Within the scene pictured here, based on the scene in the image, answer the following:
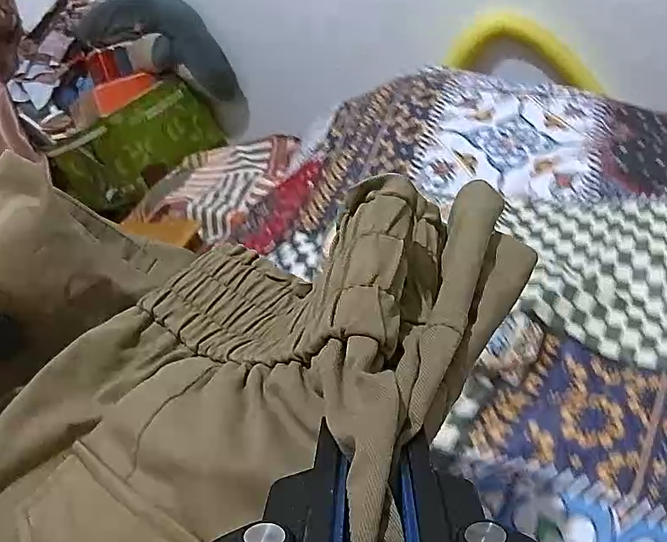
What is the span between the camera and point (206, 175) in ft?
3.624

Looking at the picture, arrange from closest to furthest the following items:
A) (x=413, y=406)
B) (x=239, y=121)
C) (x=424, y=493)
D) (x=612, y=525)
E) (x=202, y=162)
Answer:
1. (x=424, y=493)
2. (x=413, y=406)
3. (x=612, y=525)
4. (x=202, y=162)
5. (x=239, y=121)

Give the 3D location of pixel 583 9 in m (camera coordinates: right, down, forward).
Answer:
(0.632, -0.692, 1.134)

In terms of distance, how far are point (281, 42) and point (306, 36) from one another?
0.091 m

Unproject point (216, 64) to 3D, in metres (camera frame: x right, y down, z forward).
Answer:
(-0.385, -0.676, 1.598)

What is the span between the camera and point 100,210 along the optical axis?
1689mm

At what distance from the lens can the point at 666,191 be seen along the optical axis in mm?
435

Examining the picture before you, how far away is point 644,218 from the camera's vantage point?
426 millimetres

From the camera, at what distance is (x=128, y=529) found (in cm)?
16.0

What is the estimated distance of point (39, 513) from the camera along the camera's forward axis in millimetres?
173

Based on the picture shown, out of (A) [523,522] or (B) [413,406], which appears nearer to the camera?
(B) [413,406]

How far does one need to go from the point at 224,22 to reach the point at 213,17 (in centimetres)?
4.3

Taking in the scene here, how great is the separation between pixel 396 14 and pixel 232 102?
2.227 feet

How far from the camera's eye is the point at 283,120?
1741 mm

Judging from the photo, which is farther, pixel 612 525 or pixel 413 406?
pixel 612 525

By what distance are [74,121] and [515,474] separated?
1.654m

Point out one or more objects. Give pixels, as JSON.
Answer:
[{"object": "gathered elastic waistband", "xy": [243, 313]}]

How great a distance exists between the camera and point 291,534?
0.074m
